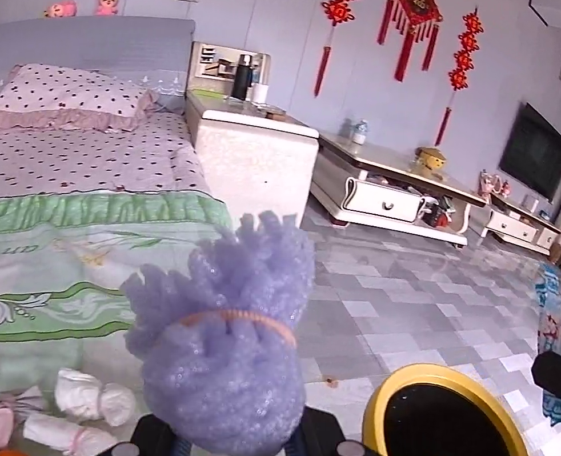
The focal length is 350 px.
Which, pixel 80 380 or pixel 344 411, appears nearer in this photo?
pixel 80 380

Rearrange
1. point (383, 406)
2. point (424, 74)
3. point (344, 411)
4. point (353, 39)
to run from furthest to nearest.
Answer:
point (424, 74)
point (353, 39)
point (344, 411)
point (383, 406)

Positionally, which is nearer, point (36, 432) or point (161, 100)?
point (36, 432)

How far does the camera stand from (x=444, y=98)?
2.69m

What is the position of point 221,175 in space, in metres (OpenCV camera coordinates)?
(-0.207, -0.194, 1.249)

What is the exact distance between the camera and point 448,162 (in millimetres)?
3024

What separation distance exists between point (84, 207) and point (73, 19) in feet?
5.54

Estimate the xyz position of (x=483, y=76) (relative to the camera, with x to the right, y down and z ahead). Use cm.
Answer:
(191.1, -150.9, 268.2)

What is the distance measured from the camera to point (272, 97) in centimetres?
233.0

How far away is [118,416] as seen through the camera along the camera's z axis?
0.25m

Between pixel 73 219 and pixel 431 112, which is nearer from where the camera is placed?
pixel 73 219

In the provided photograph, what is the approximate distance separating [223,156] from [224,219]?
542 mm

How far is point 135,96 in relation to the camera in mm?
1456

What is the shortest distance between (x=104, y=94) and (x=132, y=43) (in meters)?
0.53

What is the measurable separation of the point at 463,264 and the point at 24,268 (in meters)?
2.59

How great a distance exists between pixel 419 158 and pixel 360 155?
1040 mm

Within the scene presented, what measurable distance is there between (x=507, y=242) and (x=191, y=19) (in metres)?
3.69

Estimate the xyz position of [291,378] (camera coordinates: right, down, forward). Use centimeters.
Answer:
(0.3, 3.7, 8.1)

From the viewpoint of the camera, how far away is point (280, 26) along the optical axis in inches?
82.76

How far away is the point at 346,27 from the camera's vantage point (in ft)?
7.26

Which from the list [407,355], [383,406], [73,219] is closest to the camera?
[383,406]

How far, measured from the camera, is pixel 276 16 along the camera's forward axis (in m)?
2.06

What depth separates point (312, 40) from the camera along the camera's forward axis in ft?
7.24
